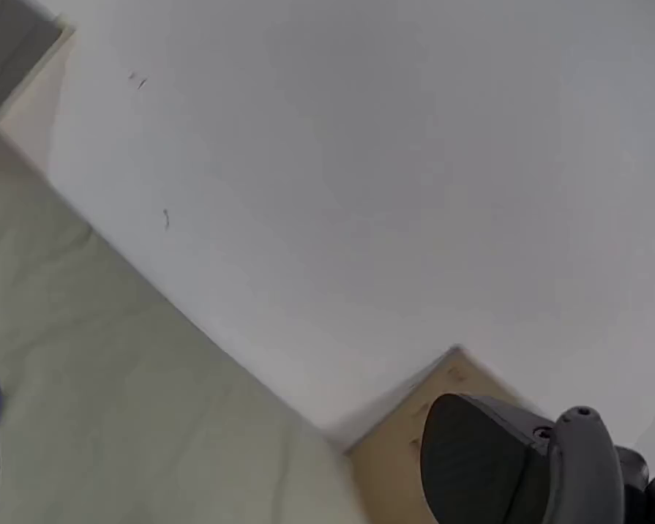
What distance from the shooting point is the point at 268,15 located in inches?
40.18

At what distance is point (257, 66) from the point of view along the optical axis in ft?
3.426

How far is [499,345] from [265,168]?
97.7cm

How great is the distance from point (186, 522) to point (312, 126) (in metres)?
0.975

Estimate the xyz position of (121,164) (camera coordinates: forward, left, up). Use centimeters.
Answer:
(101.8, 55.7, 26.6)

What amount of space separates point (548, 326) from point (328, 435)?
2.793 ft

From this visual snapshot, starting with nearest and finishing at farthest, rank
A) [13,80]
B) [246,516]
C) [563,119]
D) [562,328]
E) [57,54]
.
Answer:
[246,516] → [13,80] → [57,54] → [563,119] → [562,328]

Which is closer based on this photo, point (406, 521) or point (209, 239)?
point (406, 521)

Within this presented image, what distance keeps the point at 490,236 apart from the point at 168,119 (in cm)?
103.0

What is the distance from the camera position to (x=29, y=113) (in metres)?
0.922

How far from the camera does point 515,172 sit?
1.262 meters

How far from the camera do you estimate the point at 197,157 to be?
106.0cm

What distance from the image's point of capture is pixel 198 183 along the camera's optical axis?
1.075m

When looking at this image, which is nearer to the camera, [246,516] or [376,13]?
[246,516]

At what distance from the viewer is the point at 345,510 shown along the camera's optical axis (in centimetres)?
89.3

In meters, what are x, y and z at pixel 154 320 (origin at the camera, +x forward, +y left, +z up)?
(0.892, 0.387, -0.141)

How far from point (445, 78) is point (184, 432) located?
3.756 ft

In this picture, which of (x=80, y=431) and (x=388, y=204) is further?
(x=388, y=204)

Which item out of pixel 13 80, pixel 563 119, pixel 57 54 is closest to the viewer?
pixel 13 80

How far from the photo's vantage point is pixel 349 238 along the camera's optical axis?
1.193m

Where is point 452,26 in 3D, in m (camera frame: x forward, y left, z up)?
(1.135, -0.427, 0.694)

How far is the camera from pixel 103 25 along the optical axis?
92.2 cm

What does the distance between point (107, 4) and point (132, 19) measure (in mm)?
98
